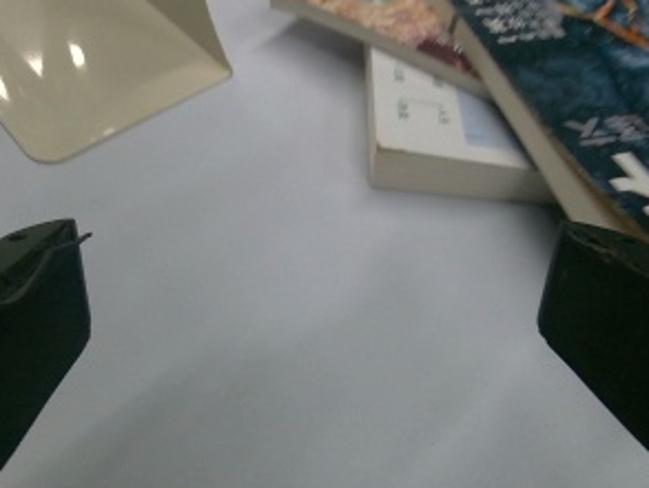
Prompt: How far is the spot at <594, 171> from me, looking through this camera? Reply in plain English.
Response: About 0.150 m from the camera.

Prompt: Estimate the true distance between the spot at <424, 378> and the spot at <220, 451>. Reply in plain English.
Response: About 0.061 m apart.

Prompt: Next: the spot at <131, 305> or the spot at <570, 98>, which is closer to the camera? Reply in plain English.
Response: The spot at <131, 305> is nearer.

Prompt: Distance of the spot at <220, 451> from the lens? Reply in plain English.
Response: 0.122 m from the camera.

Prompt: Need the closer of the spot at <424, 378> and the spot at <486, 229> to the camera. Reply in plain English.
Response: Pretty sure it's the spot at <424, 378>.

Prompt: Could you estimate how far the spot at <572, 214> is from the camera? Reply in plain English.
Response: About 0.154 m.

Prompt: How far is the spot at <572, 214> from the spot at <594, 171>? Reply in plain English.
Response: Estimated: 0.014 m.

